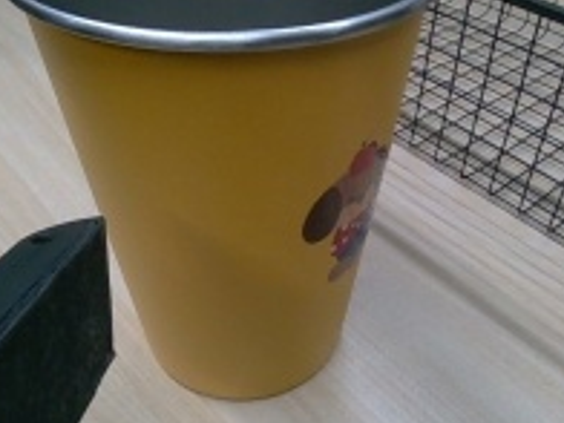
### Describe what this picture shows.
A yellow cup with a silver rim and a cartoon character on its side stands on a light wood-look surface, with black wire mesh behind it and a dark gripper finger at the left.

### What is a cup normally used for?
A cup is normally used for holding drinks.

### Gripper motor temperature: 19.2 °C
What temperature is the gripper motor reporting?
The gripper motor is reporting 19.2 °C.

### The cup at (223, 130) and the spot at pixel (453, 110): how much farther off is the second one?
~18.3cm

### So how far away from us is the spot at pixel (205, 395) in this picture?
~17.3cm

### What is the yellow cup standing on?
A light wood-look surface

